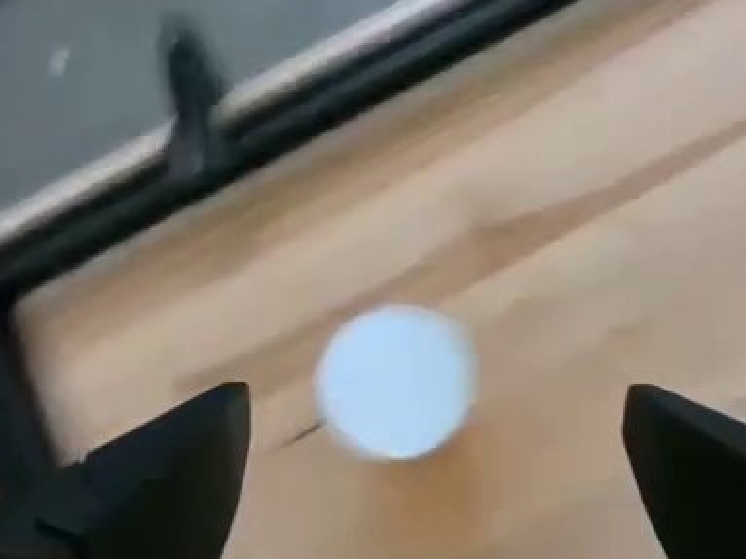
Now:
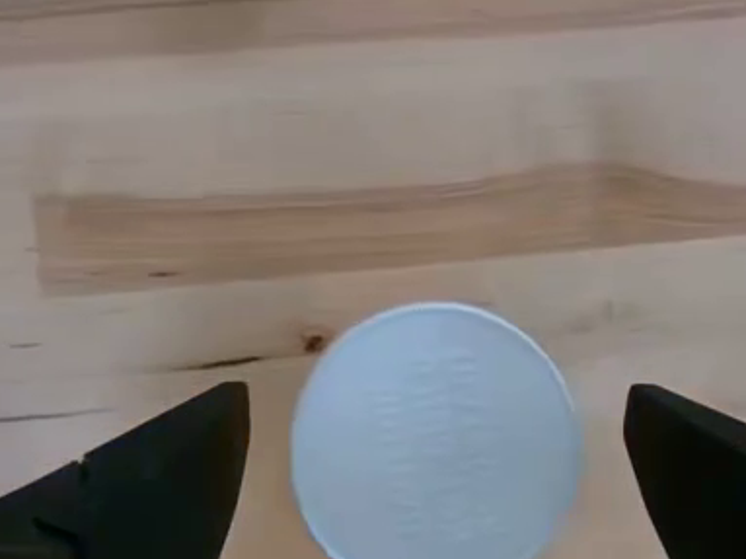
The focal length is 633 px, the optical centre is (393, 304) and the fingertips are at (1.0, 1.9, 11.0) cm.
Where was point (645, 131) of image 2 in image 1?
[502, 194]
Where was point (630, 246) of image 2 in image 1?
[514, 265]
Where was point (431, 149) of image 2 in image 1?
[375, 264]
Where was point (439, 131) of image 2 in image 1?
[375, 253]
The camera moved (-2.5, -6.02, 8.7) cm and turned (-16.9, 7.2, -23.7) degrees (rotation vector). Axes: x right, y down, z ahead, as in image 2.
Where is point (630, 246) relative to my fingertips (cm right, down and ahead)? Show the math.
In image 1: (514, 265)
Lens distortion: small
Corrected for the turn = (514, 265) rotated by (16.9, -7.2, 23.7) degrees = (484, 115)
Shift in x = 484 - 630 = -146 px
Pixels from centre = 484 - 393 = 91 px
Depth = (focal length * move right - pixels from centre * move ahead) / shift = (633 * (-2.5) - 91 * 8.7) / (-146) = (-1582.5 - 791.7) / (-146) = -2374.2 / (-146) = 16.3 cm
Right of the camera = (x - centre x) * depth / focal length = (630 - 393) * 16.3 / 633 = 6.1 cm
Down from the camera = (y - centre y) * depth / focal length = (246 - 304) * 16.3 / 633 = -1.5 cm
Offset = (right, down, depth) - fingertips = (6.1, -1.5, 16.3) - (1.0, 1.9, 11.0) = (5.1, -3.4, 5.3) cm
Between the fingers? no
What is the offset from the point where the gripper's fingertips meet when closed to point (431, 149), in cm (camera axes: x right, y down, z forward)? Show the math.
In image 1: (375, 264)
Lens distortion: small
Corrected for the turn = (375, 264) rotated by (16.9, -7.2, 23.7) degrees = (352, 50)
Shift in y = 50 - 149 = -99 px
Pixels from centre = 50 - 304 = -254 px
Depth = (focal length * move down - pixels from centre * move ahead) / shift = (633 * (-6.02) - (-254) * 8.7) / (-99) = (-3810.66 - (-2209.8)) / (-99) = -1600.86 / (-99) = 16.2 cm
Right of the camera = (x - centre x) * depth / focal length = (431 - 393) * 16.2 / 633 = 1.0 cm
Down from the camera = (y - centre y) * depth / focal length = (149 - 304) * 16.2 / 633 = -4.0 cm
Offset = (right, down, depth) - fingertips = (1.0, -4.0, 16.2) - (1.0, 1.9, 11.0) = (0.0, -5.9, 5.2) cm
Between the fingers? no
